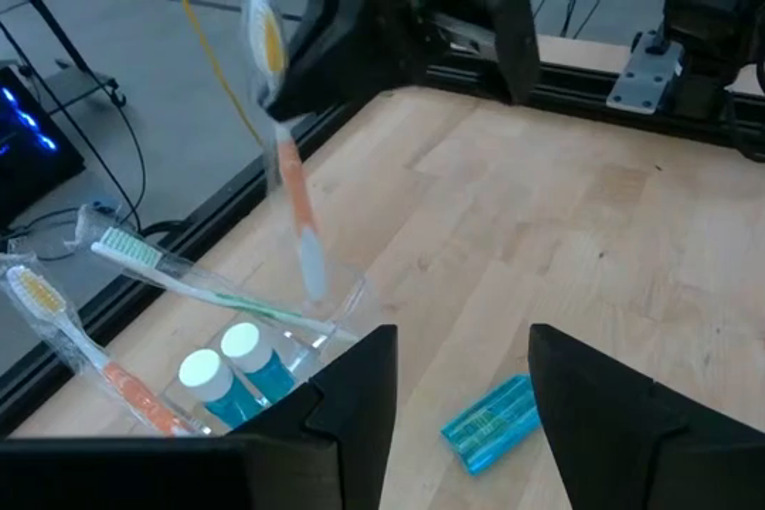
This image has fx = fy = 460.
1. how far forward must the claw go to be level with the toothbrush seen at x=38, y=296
10.3 centimeters
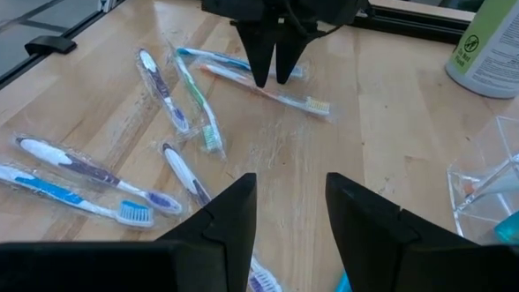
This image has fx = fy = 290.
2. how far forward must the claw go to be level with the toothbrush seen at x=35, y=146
14.6 centimeters
